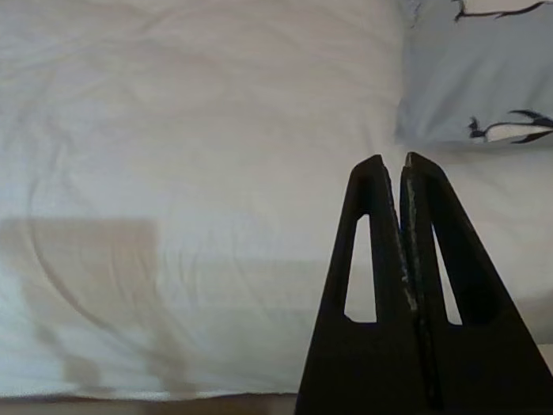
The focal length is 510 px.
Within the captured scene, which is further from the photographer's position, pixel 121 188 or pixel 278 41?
pixel 278 41

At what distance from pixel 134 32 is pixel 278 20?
7.13 inches

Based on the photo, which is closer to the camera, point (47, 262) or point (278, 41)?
point (47, 262)

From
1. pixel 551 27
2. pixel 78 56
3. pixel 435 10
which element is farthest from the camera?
pixel 78 56

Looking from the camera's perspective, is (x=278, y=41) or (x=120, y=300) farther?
(x=278, y=41)

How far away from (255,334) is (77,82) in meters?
0.34

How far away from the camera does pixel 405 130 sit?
0.45 m

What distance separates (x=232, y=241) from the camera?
1.551ft

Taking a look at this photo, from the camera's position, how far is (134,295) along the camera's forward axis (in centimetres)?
49.8

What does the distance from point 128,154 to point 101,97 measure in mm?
96

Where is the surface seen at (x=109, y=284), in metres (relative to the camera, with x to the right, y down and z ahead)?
(-0.149, 0.070, 0.495)

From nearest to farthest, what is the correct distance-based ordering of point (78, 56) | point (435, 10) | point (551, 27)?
point (551, 27), point (435, 10), point (78, 56)

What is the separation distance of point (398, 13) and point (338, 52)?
13.5 centimetres

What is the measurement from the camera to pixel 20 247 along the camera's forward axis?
0.49 metres

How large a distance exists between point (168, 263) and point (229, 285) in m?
0.06

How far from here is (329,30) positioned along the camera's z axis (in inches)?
25.91

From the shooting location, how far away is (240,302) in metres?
0.49

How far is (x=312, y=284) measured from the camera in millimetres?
470

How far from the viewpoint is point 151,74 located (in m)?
0.61

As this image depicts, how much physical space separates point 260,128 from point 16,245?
0.24 metres

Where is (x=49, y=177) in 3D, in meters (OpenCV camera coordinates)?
(-0.209, -0.029, 0.516)

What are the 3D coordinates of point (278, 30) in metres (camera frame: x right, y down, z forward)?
(0.004, -0.229, 0.661)

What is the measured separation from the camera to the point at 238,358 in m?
0.54
